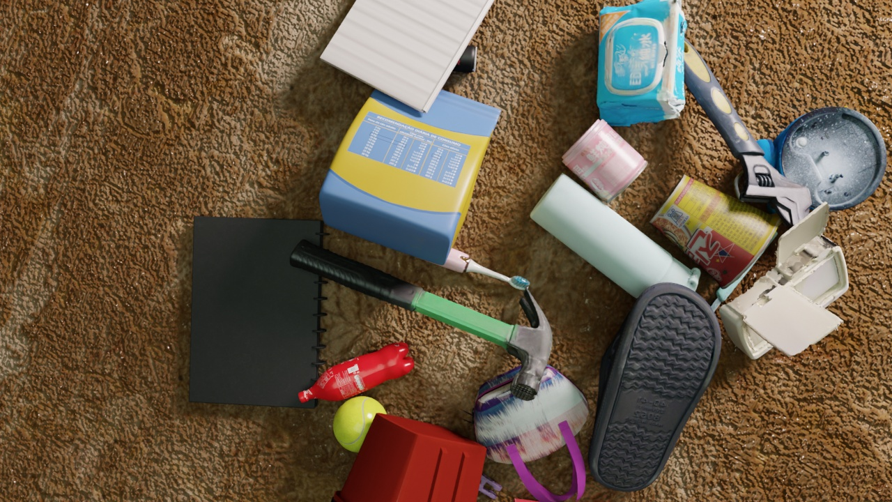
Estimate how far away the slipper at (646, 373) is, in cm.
74.7
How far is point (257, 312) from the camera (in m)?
0.783
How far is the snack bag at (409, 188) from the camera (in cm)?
74.6
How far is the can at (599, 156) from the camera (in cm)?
74.4
